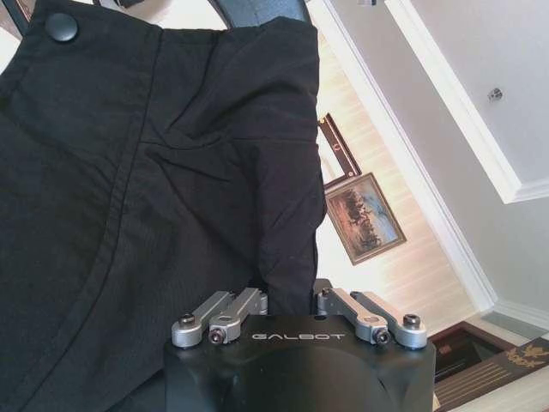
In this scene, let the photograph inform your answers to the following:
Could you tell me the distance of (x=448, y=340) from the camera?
326.2 cm

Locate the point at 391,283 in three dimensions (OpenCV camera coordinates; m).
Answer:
(1.268, 0.787, 3.497)

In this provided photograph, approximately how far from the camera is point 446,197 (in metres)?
3.396

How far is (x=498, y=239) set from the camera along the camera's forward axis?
9.315 ft

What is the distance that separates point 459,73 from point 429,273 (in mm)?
1962

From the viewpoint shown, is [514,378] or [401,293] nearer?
[514,378]

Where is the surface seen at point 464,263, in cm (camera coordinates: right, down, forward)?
(200.9, 56.6, 344.3)

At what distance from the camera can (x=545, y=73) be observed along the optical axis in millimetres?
1867

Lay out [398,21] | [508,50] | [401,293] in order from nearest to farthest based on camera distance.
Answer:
[508,50] < [398,21] < [401,293]

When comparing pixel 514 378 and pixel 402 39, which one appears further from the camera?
pixel 402 39

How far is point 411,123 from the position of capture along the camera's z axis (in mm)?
3340

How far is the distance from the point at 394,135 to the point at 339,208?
1.006 m

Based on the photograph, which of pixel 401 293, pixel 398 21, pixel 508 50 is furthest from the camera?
pixel 401 293

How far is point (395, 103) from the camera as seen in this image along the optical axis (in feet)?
11.416

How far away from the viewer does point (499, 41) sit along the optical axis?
2.043 metres

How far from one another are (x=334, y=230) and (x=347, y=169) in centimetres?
66.8

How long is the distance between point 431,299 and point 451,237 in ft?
2.226

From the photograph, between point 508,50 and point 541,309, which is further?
point 541,309

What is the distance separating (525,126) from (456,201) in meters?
1.158

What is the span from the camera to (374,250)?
3538 mm

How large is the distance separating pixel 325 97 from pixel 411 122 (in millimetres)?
960

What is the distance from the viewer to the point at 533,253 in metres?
2.499

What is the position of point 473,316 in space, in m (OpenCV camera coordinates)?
(2.054, 1.093, 3.364)
